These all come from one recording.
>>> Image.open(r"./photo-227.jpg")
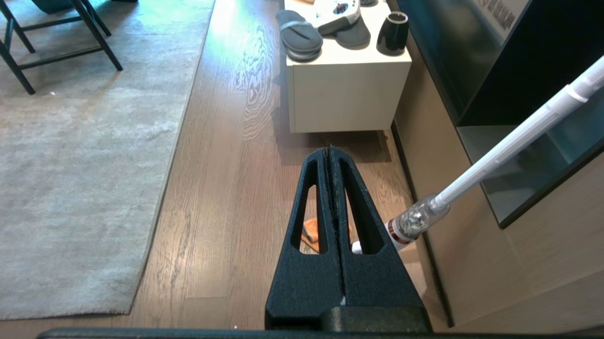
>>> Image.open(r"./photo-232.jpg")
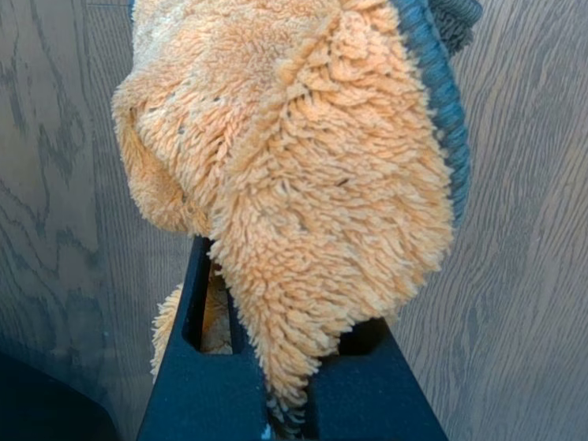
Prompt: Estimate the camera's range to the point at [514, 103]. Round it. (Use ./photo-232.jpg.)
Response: Roughly 43 cm from the viewpoint.

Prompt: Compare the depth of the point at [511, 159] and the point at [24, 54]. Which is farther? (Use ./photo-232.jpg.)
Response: The point at [511, 159], I'd say.

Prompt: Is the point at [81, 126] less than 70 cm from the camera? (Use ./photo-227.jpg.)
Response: no

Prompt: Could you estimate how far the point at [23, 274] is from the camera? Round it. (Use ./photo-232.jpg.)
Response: It's about 45 cm away.

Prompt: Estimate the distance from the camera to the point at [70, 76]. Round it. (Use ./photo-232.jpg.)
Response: The camera is 38 cm from the point at [70, 76].

